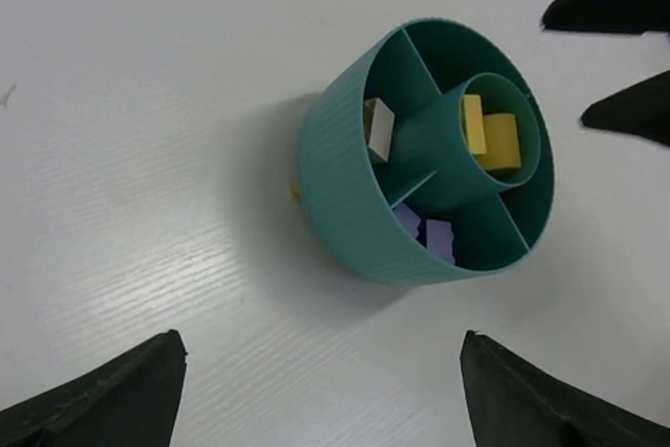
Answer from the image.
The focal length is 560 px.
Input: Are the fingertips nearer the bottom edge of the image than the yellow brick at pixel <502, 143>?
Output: Yes
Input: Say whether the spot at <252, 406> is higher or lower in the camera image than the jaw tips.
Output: Lower
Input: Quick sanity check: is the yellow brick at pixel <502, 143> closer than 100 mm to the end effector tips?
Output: No
